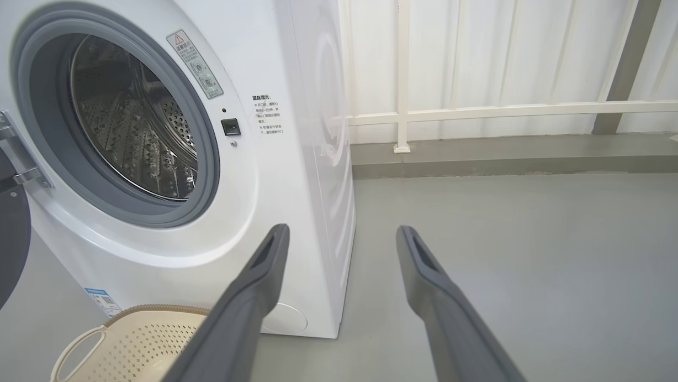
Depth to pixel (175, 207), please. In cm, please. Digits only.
47.3

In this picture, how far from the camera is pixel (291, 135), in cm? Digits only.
32.8

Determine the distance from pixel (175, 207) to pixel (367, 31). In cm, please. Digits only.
88.7

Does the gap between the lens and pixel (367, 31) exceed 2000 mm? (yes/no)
no

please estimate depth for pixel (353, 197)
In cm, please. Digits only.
81.7

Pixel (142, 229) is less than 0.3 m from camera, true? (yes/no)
no

